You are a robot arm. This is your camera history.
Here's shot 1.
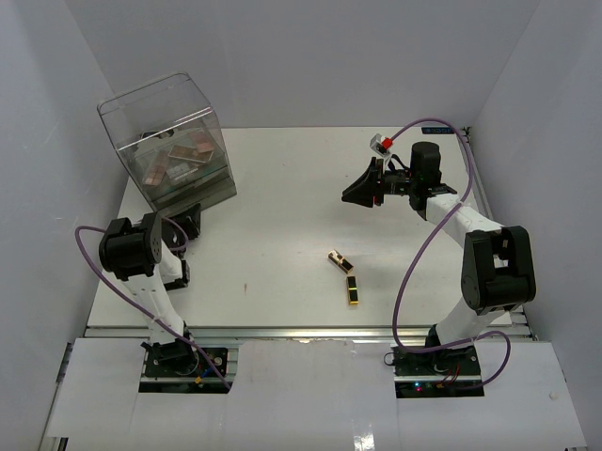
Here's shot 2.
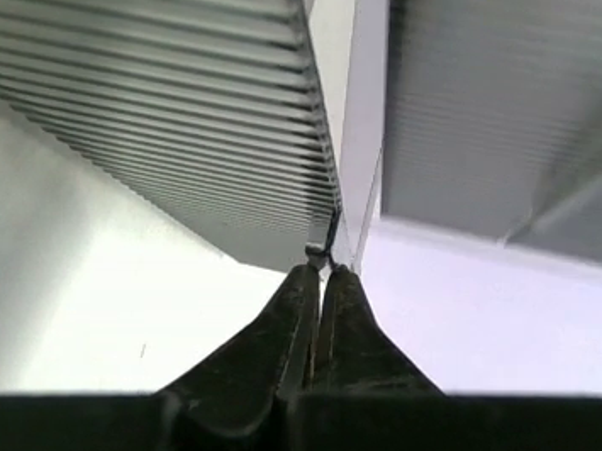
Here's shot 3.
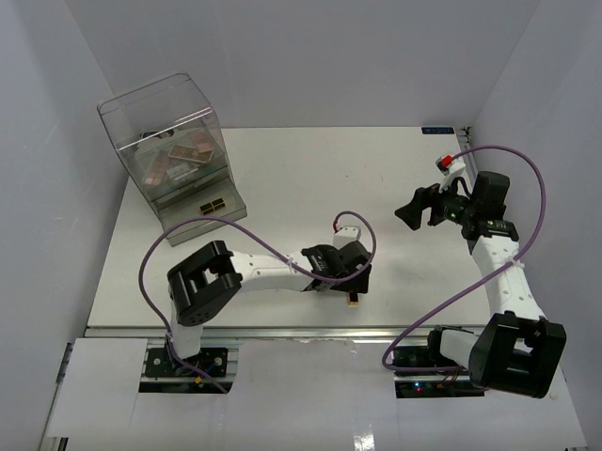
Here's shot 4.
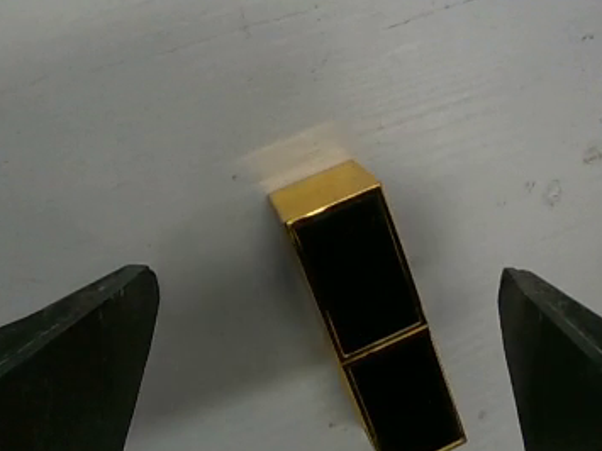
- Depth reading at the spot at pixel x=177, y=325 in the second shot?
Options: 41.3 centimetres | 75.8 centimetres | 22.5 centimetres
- 22.5 centimetres
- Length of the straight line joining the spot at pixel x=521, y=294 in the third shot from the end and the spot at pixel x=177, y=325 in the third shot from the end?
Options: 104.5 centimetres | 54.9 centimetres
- 54.9 centimetres
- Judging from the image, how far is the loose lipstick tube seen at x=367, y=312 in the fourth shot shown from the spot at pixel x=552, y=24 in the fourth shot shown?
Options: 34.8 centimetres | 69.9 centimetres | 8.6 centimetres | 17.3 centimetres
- 8.6 centimetres
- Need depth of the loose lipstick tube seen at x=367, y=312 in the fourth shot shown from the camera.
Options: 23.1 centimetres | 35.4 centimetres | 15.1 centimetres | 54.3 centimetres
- 15.1 centimetres
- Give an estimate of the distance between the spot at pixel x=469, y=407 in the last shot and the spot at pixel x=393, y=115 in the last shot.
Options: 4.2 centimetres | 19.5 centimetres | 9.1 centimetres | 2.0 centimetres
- 9.1 centimetres
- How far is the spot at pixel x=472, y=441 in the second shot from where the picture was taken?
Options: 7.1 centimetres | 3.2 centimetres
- 3.2 centimetres
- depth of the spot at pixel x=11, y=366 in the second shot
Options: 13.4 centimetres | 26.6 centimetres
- 13.4 centimetres
